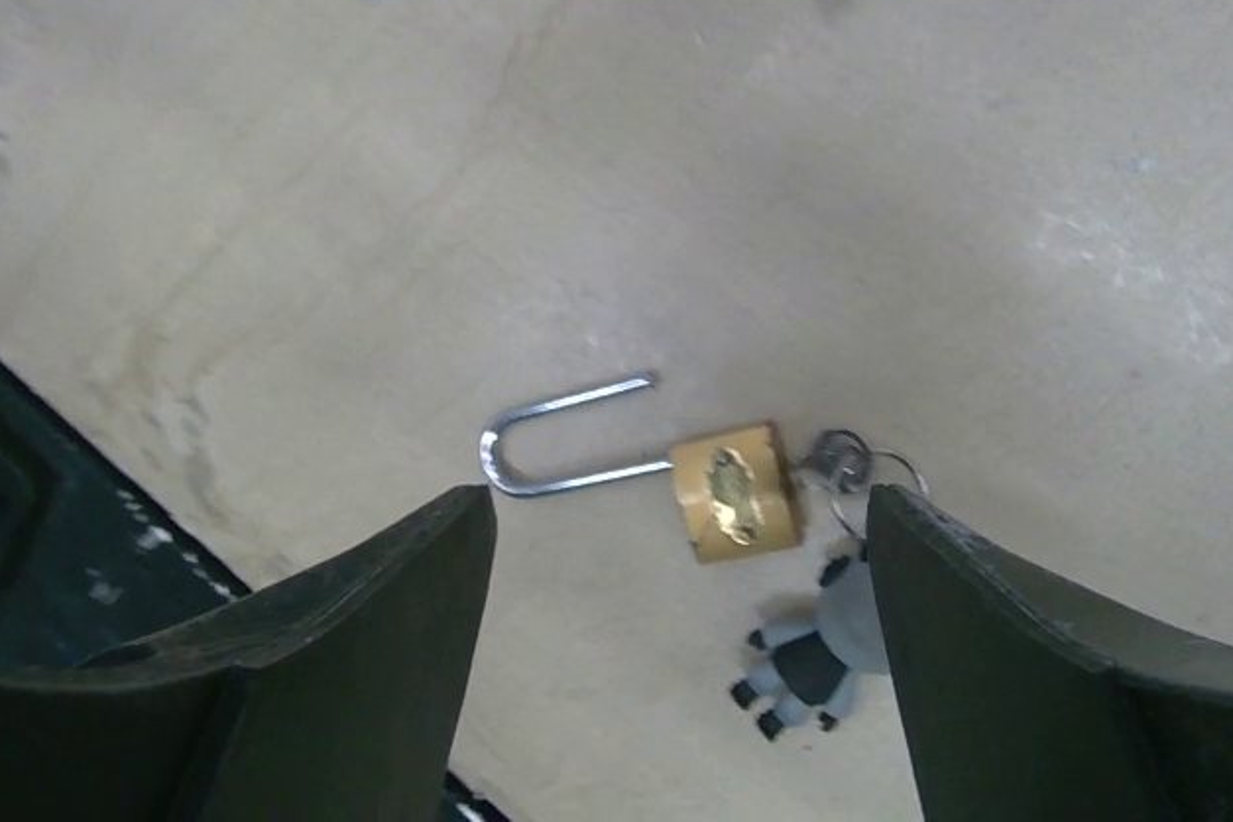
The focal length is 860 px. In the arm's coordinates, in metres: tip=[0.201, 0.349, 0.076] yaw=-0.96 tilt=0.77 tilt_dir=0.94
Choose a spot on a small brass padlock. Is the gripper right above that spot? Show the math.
Small brass padlock: at (738, 488)
Spot straight below the gripper: (748, 452)
Error right in the image ~ -0.002 m
Error up in the image ~ -0.008 m
Image right, in the arm's axes = (cos(yaw), sin(yaw)) = (cos(-0.96), sin(-0.96)) = (0.574, -0.819)
Image up, in the arm's axes = (-sin(yaw), cos(yaw)) = (0.819, 0.574)
Move = error right * image right + error up * image up = -0.002 * (0.574, -0.819) + (-0.008) * (0.819, 0.574) = (-0.008, -0.003) m
New position = tip + move = (0.201, 0.349) + (-0.008, -0.003) = (0.193, 0.346) m
Distance to move = sqrt((-0.008)**2 + (-0.003)**2) = 0.009 m
Lined up (within 0.02 m)? 0.009 < 0.02, so yes
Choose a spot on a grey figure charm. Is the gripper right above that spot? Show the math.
Grey figure charm: at (809, 636)
Spot straight below the gripper: (748, 452)
Error right in the image ~ 0.015 m
Error up in the image ~ -0.043 m
Image right, in the arm's axes = (cos(yaw), sin(yaw)) = (cos(-0.96), sin(-0.96)) = (0.574, -0.819)
Image up, in the arm's axes = (-sin(yaw), cos(yaw)) = (0.819, 0.574)
Move = error right * image right + error up * image up = 0.015 * (0.574, -0.819) + (-0.043) * (0.819, 0.574) = (-0.027, -0.037) m
New position = tip + move = (0.201, 0.349) + (-0.027, -0.037) = (0.174, 0.312) m
Distance to move = sqrt((-0.027)**2 + (-0.037)**2) = 0.046 m
Lined up (within 0.02 m)? 0.046 >= 0.02, so no
